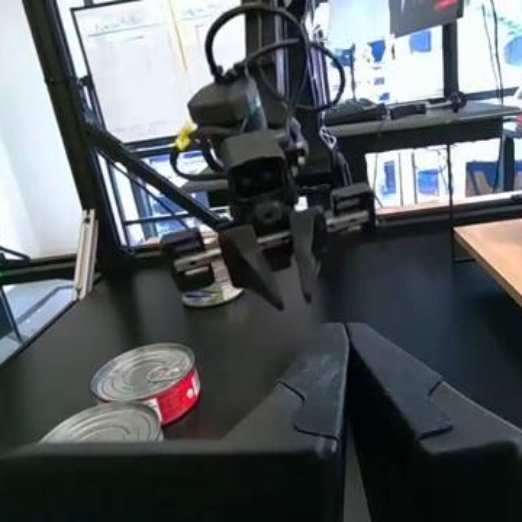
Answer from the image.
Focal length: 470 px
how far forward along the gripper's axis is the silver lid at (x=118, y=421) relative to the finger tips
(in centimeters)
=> 18.5 centimetres
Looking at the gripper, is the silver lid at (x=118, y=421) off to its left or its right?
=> Left
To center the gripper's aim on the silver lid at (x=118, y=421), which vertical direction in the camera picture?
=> Down
